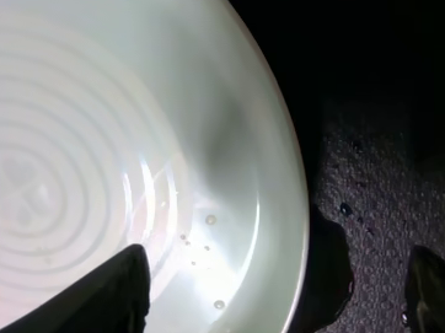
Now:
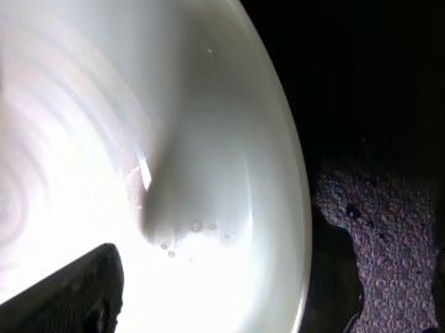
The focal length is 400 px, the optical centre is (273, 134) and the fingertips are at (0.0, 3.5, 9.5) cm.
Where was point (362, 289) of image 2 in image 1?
[352, 276]
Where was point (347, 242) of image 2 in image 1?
[340, 235]
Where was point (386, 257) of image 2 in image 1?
[373, 248]
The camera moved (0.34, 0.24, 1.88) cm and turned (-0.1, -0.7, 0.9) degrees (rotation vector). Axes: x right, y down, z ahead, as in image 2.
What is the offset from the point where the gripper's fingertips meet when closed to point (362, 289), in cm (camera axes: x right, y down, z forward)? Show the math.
Same point in image 1: (352, 276)
Lens distortion: small
With the camera's turn undone = (352, 276) rotated by (0.1, 0.7, -0.9) degrees = (359, 274)
Parallax in y = 274 - 289 = -15 px
Pixels from centre = 274 - 134 = 140 px
Depth = (focal length * move down - pixels from centre * move ahead) / parallax = (400 * 0.24 - 140 * 1.88) / (-15) = (96 - 263.2) / (-15) = -167.2 / (-15) = 11.1 cm
Right of the camera = (x - centre x) * depth / focal length = (362 - 273) * 11.1 / 400 = 2.5 cm
Down from the camera = (y - centre y) * depth / focal length = (289 - 134) * 11.1 / 400 = 4.3 cm
From the fingertips = (right, down, depth) - fingertips = (2.5, 4.3, 11.1) - (0.0, 3.5, 9.5) = (2.5, 0.8, 1.6) cm
Would closing now pinch that exact spot? maybe
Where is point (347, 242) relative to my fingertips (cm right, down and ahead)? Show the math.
Same point in image 1: (340, 235)
Lens distortion: small
With the camera's turn undone = (340, 235) rotated by (0.1, 0.7, -0.9) degrees = (347, 233)
Parallax in y = 233 - 242 = -9 px, too small to triangulate
Depth by eye ≈ 10.2 cm
Right of the camera = (x - centre x) * depth / focal length = (347 - 273) * 10.2 / 400 = 1.9 cm
Down from the camera = (y - centre y) * depth / focal length = (242 - 134) * 10.2 / 400 = 2.8 cm
From the fingertips = (right, down, depth) - fingertips = (1.9, 2.8, 10.2) - (0.0, 3.5, 9.5) = (1.9, -0.7, 0.7) cm
Would closing now pinch that exact spot? maybe
